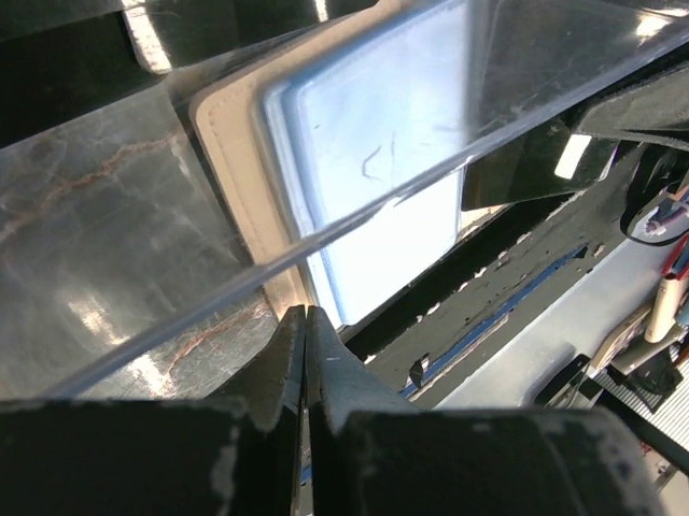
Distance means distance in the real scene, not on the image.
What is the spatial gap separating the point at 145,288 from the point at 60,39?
65 mm

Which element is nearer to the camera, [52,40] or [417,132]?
[52,40]

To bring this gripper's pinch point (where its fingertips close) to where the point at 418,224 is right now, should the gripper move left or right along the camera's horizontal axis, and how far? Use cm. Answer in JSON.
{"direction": "right", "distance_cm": 3.9}

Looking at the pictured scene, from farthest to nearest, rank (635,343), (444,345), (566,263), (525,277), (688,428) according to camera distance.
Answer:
(688,428) > (635,343) > (566,263) > (525,277) > (444,345)

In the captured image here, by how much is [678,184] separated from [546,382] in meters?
0.264

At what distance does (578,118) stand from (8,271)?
6.35 inches

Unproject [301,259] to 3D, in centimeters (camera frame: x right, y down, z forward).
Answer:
(-1.3, 0.1, 14.3)

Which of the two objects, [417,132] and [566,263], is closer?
[417,132]

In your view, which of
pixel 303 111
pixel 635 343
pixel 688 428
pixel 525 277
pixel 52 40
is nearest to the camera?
pixel 52 40

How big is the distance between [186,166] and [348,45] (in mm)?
47

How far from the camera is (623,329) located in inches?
24.16

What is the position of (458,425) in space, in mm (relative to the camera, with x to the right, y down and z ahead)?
(8, 12, 33)

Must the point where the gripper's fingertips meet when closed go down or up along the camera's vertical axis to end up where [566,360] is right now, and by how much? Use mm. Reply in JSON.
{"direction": "down", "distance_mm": 96}

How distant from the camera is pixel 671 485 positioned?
3.952 metres

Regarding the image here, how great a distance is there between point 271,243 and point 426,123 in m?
0.059

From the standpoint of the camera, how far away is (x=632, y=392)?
374.6 cm

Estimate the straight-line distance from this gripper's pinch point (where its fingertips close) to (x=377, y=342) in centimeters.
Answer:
8.5

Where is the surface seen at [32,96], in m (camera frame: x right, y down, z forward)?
(-0.051, -0.026, 0.072)

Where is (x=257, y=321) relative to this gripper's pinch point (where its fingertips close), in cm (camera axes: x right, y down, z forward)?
(-1.7, 0.2, 0.6)

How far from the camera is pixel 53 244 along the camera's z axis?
0.096 m

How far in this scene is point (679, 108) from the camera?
0.482 feet

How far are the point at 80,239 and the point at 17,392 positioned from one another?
0.151 feet

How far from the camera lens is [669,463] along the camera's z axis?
390.3 cm

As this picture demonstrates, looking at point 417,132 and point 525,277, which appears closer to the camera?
point 417,132

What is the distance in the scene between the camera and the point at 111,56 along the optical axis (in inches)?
2.97

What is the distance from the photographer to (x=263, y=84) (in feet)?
0.333

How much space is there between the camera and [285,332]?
0.385ft
